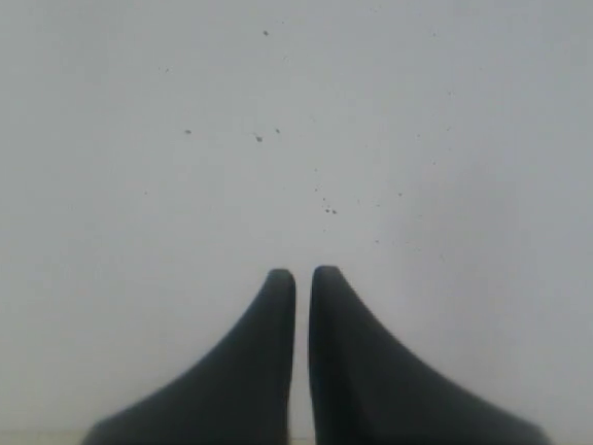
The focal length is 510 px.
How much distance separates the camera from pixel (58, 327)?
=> 69.6 cm
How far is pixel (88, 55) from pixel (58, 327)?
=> 35.7 cm
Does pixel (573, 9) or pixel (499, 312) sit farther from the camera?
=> pixel (499, 312)
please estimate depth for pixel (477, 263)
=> 67.3 cm
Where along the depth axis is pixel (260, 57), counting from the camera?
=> 61.4 cm
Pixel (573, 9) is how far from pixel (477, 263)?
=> 32.6 cm
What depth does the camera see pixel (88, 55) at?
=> 62.3 cm
